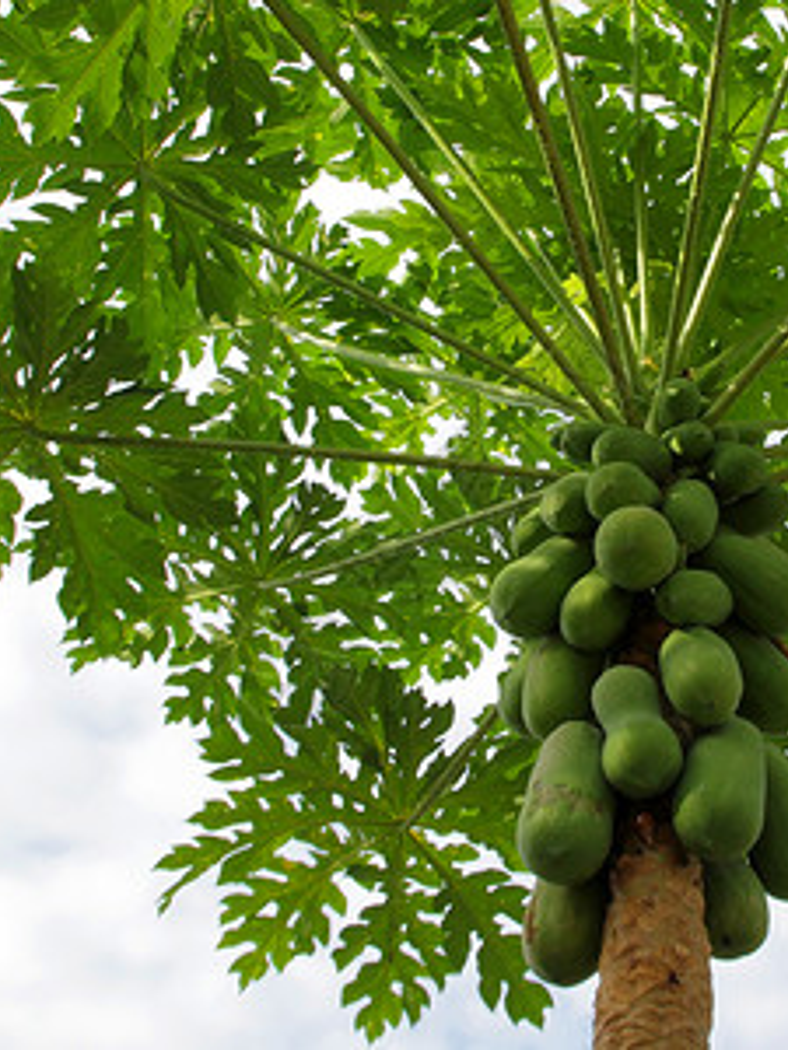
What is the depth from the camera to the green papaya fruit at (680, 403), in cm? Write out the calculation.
Edges: (679, 377), (679, 425)
Physical size across the view ≈ 9.9 cm
Apparent size = 425 - 377 = 48 px
Focal length ≈ 1380 px
Depth = focal length · physical size / apparent size = 1380 · 9.9 / 48 = 284.6 cm
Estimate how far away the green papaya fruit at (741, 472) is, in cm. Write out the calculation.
Edges: (729, 441), (729, 504)
Physical size across the view ≈ 12.0 cm
Apparent size = 504 - 441 = 63 px
Depth = focal length · physical size / apparent size = 1380 · 12.0 / 63 = 262.9 cm
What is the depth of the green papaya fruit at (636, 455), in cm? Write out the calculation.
Edges: (593, 443), (672, 466)
Physical size across the view ≈ 15.9 cm
Apparent size = √((672 - 593)² + (466 - 443)²) = 82 px
Depth = focal length · physical size / apparent size = 1380 · 15.9 / 82 = 267.6 cm
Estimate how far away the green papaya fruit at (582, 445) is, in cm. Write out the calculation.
Edges: (554, 432), (604, 432)
Physical size across the view ≈ 10.5 cm
Apparent size = 604 - 554 = 50 px
Depth = focal length · physical size / apparent size = 1380 · 10.5 / 50 = 289.8 cm
